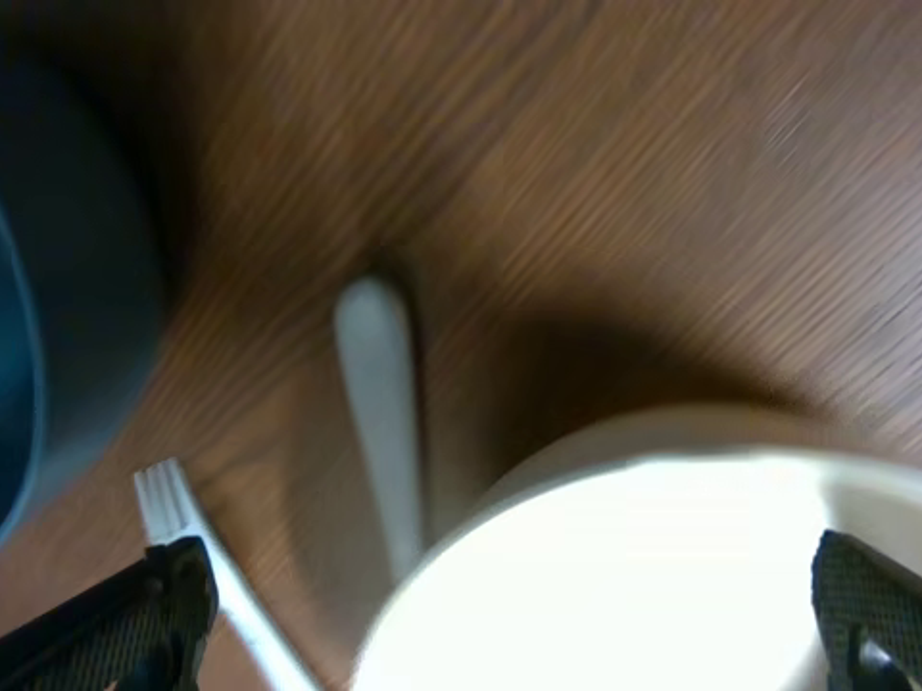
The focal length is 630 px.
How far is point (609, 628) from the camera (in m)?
0.198
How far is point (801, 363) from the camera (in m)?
0.166
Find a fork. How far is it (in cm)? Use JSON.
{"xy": [171, 515], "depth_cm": 21.8}
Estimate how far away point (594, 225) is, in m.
0.166
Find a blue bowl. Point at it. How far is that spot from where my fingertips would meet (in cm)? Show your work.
Where the fingertips would meet: pixel (496, 572), depth ≈ 9.5 cm
Blue bowl: pixel (24, 260), depth ≈ 12.6 cm
Forward = object depth - fingertip depth = 12.6 - 9.5 = 3.1 cm
Right of the fingertips ≈ -9.7 cm
Down from the fingertips ≈ -5.2 cm
Distance = √(forward² + right² + down²) = √(3.1² + (-9.7)² + (-5.2)²) = 11.4 cm
